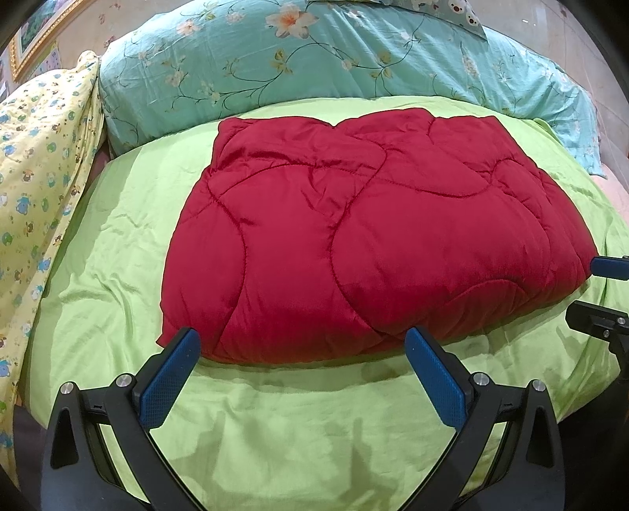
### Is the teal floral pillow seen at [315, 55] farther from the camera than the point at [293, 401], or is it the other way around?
teal floral pillow seen at [315, 55]

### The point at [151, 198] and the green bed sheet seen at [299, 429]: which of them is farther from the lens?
point at [151, 198]

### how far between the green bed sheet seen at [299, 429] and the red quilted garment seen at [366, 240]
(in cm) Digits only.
15.9

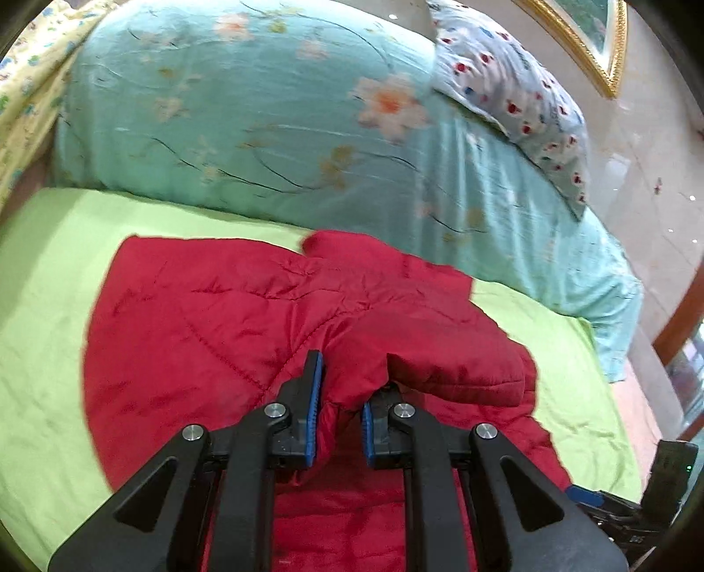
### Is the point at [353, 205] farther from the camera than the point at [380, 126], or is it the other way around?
point at [353, 205]

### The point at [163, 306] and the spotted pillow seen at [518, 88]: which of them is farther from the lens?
spotted pillow seen at [518, 88]

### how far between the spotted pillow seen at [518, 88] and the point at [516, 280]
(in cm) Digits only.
42.2

